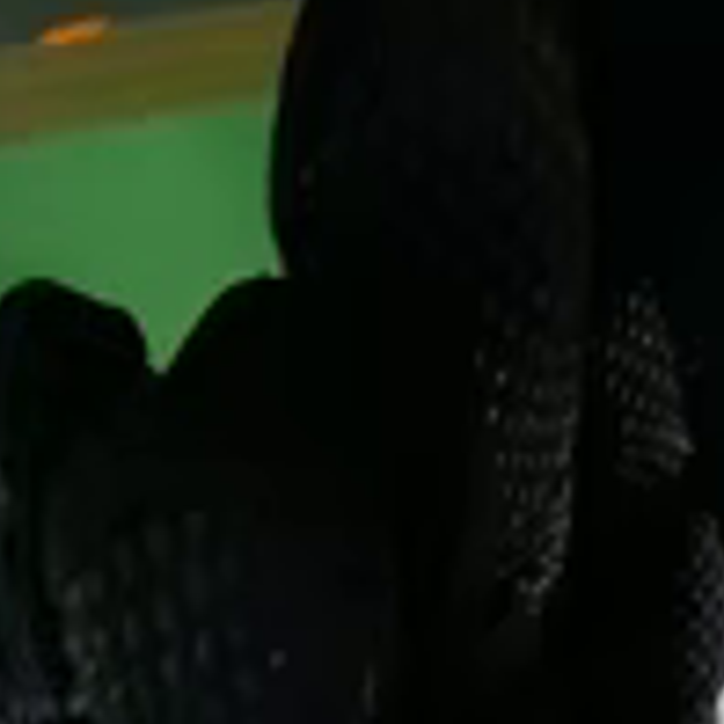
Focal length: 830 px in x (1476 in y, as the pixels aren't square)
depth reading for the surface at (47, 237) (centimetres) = 116.4
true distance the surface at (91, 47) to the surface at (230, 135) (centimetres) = 96.6
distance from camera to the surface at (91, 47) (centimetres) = 31.8
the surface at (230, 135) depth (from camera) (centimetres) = 127.0
